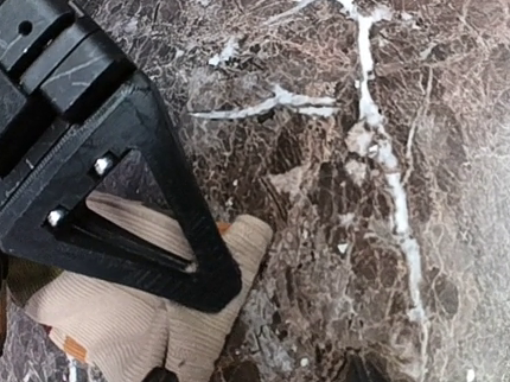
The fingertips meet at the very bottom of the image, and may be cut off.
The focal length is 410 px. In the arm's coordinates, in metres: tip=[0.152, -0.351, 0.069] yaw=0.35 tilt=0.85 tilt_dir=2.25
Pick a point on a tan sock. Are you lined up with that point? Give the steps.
Tan sock: pixel (121, 320)
Going straight down, the gripper lands at: (316, 357)
Gap right in the picture ≈ -0.086 m
Gap up in the picture ≈ 0.013 m
Picture right, in the arm's axes = (cos(yaw), sin(yaw)) = (cos(0.35), sin(0.35)) = (0.939, 0.343)
Picture up, in the arm's axes = (-sin(yaw), cos(yaw)) = (-0.343, 0.939)
Move = gap right * picture right + gap up * picture up = -0.086 * (0.939, 0.343) + 0.013 * (-0.343, 0.939) = (-0.085, -0.017) m
Goal = tip + move = (0.152, -0.351) + (-0.085, -0.017) = (0.067, -0.368) m
Distance to move = sqrt((-0.085)^2 + (-0.017)^2) = 0.087 m
Lined up (within 0.02 m)? 0.087 >= 0.02, so no
